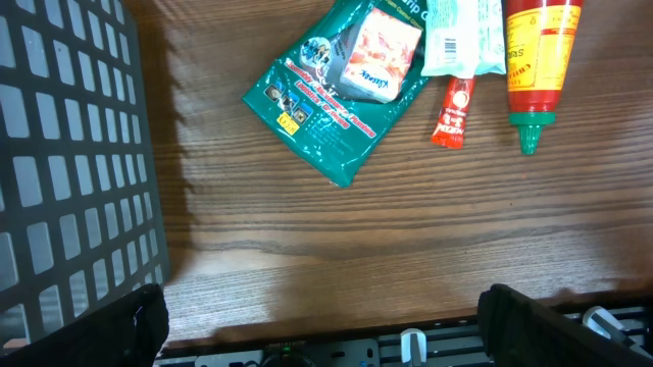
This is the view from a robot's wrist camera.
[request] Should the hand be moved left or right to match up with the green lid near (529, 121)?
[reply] right
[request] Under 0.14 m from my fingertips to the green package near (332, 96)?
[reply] no
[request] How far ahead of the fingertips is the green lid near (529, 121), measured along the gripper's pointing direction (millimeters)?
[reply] 247 mm
